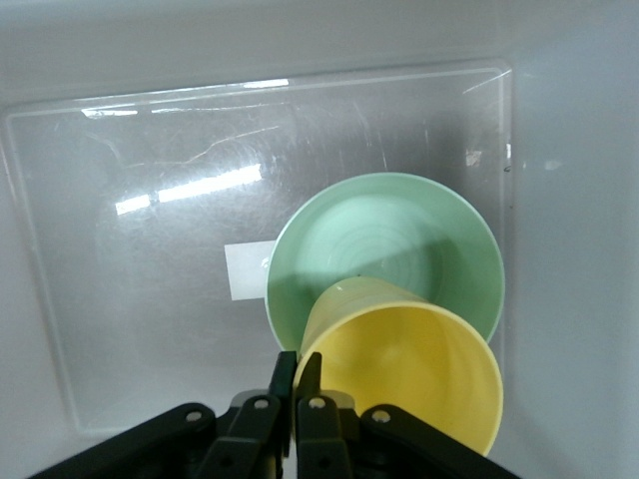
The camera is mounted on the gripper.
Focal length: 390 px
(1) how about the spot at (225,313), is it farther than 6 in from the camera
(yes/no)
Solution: yes
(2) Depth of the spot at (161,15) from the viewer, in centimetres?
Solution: 16.3 cm.
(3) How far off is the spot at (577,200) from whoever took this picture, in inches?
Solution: It's about 7.0 in away.
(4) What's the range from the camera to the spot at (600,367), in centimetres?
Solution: Around 17.6 cm.
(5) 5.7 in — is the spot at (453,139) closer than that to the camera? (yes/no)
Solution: no
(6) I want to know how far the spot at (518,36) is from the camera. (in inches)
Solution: It's 7.4 in away.
